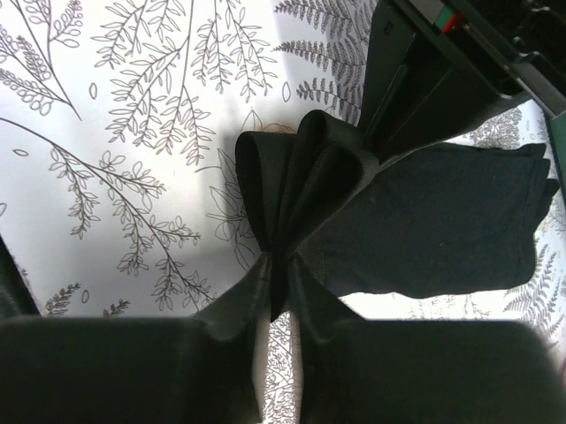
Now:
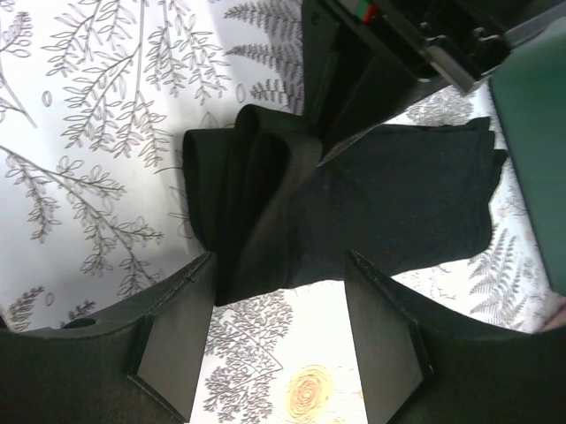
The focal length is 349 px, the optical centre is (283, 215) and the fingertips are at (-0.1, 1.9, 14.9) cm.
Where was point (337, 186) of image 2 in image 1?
[383, 200]
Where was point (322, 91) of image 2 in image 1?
[384, 102]
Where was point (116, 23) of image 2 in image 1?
[166, 14]
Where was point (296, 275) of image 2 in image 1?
[332, 284]
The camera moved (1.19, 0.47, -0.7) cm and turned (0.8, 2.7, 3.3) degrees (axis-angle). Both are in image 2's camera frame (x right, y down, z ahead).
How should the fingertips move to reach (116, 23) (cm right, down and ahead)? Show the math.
Same point in image 1: (166, 14)
Lens distortion: small
With the camera's turn undone = (166, 14) rotated by (-0.8, -2.7, -3.3) degrees = (137, 25)
Parallax in x = 137 - 116 = 21 px
Pixels from centre = 137 - 283 = -146 px
Depth = (focal length · move right - pixels from centre · move ahead) / parallax = (349 · 1.19 - (-146) · (-0.7)) / 21 = (415.31 - 102.2) / 21 = 313.11 / 21 = 14.9 cm
Right of the camera ≈ -7.2 cm
Down from the camera ≈ -8.4 cm
Offset = (right, down, depth) - fingertips = (-7.2, -8.4, 14.9) - (-0.1, 1.9, 14.9) = (-7.1, -10.3, 0.0) cm
Between the fingers? no
